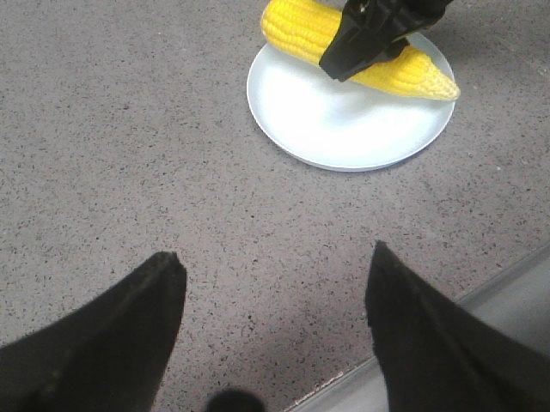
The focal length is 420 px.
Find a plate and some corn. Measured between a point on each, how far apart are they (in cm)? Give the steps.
Plate: at (348, 126), depth ≈ 37.2 cm
Corn: at (301, 27), depth ≈ 36.0 cm
Offset across the image ≈ 9.3 cm
Depth offset = 37.2 - 36.0 = 1.2 cm
Total distance = √(offset across the image² + depth offset²) = √(9.3² + 1.2²) = 9.4 cm
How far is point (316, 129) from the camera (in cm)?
37.3
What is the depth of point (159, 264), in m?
0.104
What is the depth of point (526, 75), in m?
0.394
